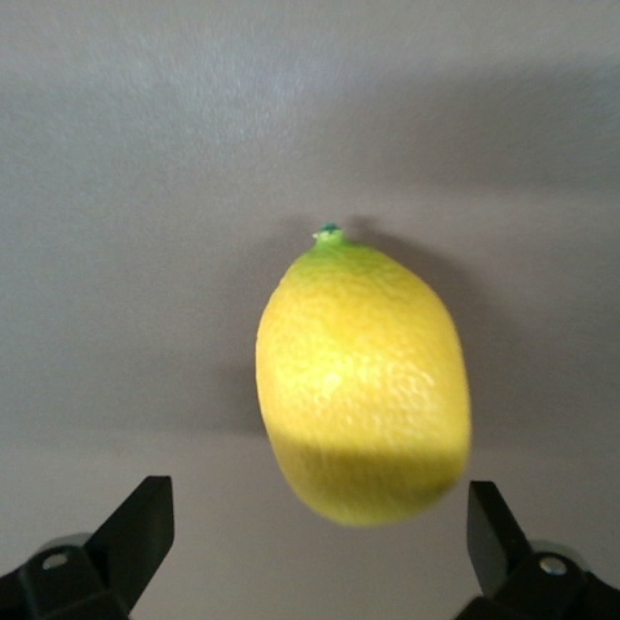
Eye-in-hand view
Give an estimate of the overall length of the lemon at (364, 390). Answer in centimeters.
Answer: 8.5 cm.
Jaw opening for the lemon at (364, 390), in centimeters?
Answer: 5.7 cm.
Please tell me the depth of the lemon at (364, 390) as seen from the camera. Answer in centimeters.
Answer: 12.3 cm.
